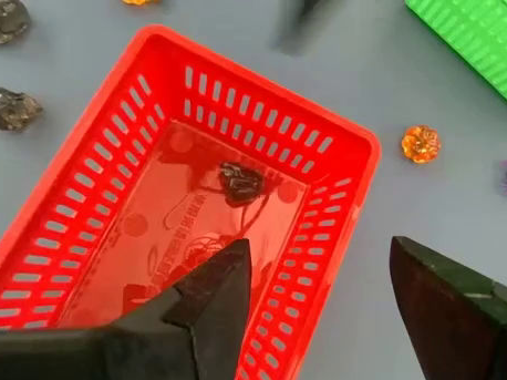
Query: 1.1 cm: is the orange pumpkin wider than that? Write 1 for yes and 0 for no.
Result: 1
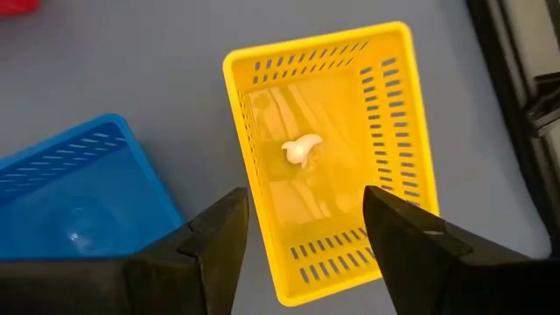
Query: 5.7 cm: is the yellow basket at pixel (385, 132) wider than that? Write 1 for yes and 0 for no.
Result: 1
